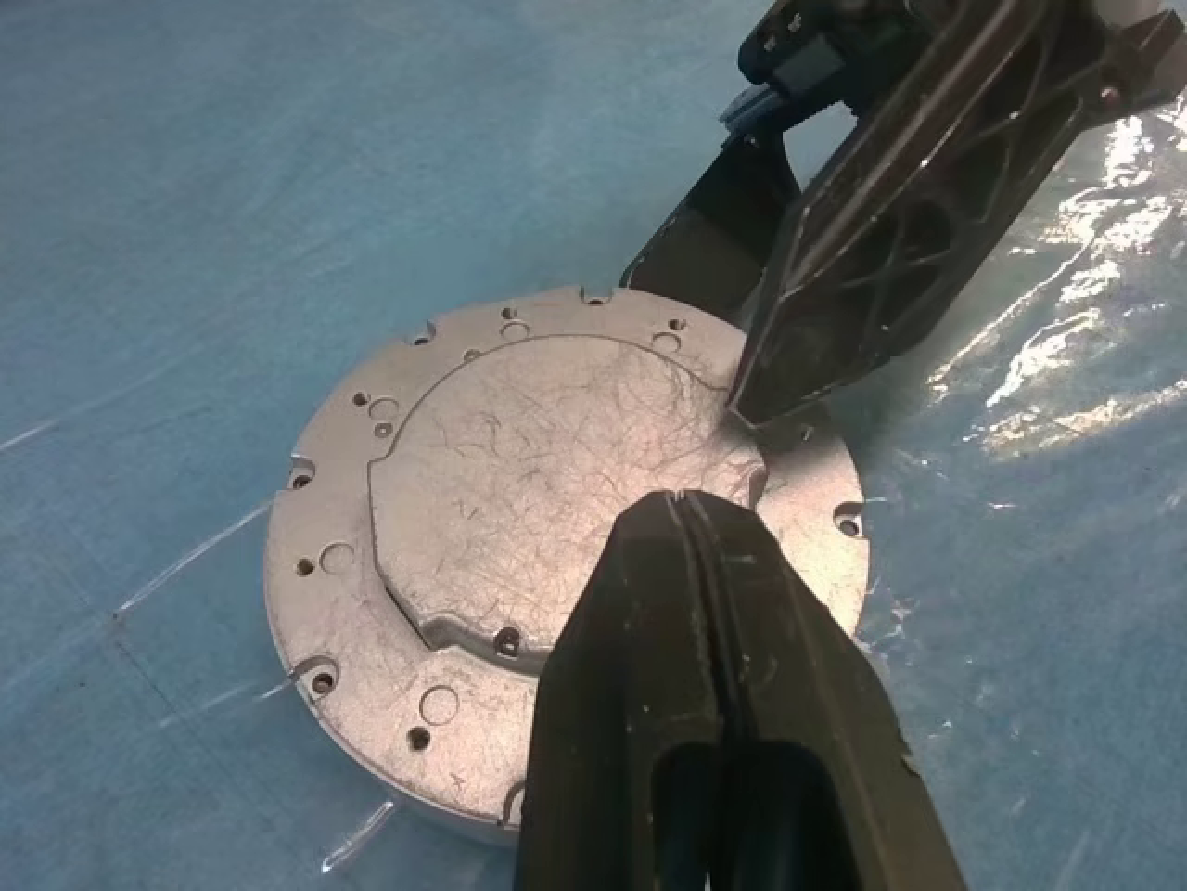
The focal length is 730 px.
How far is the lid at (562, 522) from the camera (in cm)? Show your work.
Actual size ~ 7.9 cm
Opposite edges: (297, 681), (730, 423)
Size in the image = sqrt((730 - 297)**2 + (681 - 423)**2) = 504 px
Depth = focal length * actual size / size in the image = 730 * 7.9 / 504 = 11.4 cm
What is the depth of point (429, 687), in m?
0.103
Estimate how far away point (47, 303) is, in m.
0.190
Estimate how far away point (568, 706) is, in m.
0.064
